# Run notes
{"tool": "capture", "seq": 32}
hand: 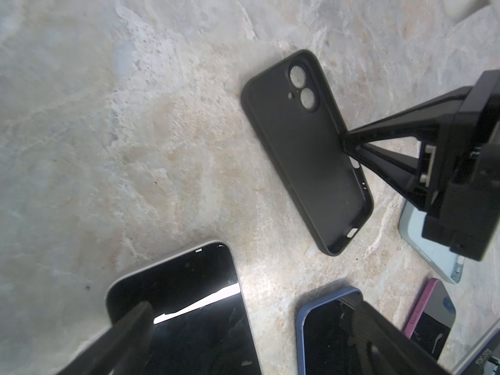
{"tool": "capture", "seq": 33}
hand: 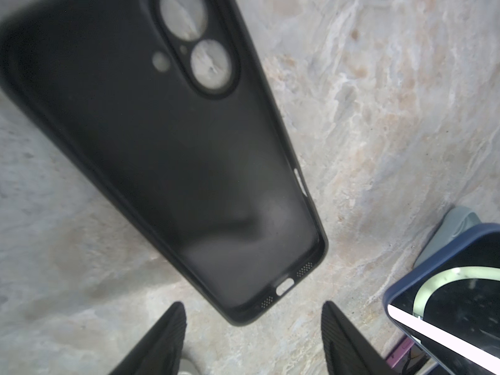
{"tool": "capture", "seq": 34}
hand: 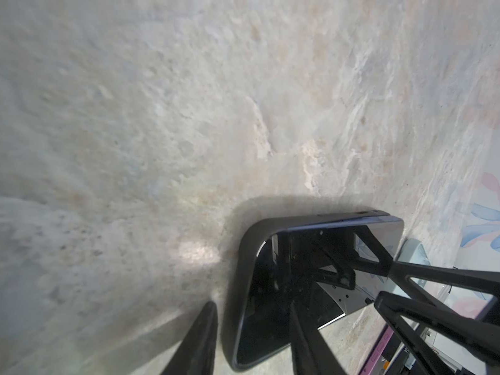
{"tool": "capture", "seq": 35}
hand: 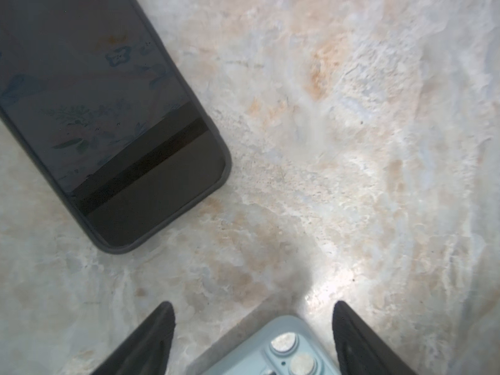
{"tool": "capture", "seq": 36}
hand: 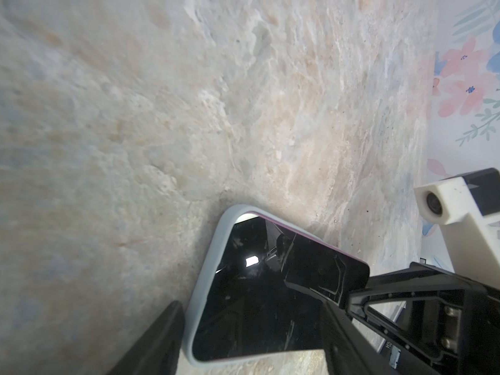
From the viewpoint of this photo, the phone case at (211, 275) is 9.8 cm away.
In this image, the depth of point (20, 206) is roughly 6.2 cm.
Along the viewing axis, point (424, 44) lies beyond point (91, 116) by 29.6 cm.
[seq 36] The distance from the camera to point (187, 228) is 9.7 cm.
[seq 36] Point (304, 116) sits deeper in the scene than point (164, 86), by 6.4 cm.
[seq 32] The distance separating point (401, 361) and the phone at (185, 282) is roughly 10.2 cm.
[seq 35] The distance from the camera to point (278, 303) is 11.1 cm.
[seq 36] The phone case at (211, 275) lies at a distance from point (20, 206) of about 7.0 cm.
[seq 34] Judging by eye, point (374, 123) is 13.9 cm from the camera.
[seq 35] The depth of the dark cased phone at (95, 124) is 9.7 cm.
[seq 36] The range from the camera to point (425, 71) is 38.8 cm.
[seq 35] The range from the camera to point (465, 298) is 11.7 cm.
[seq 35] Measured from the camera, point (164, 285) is 10.8 cm away.
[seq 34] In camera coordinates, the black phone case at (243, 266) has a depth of 9.3 cm.
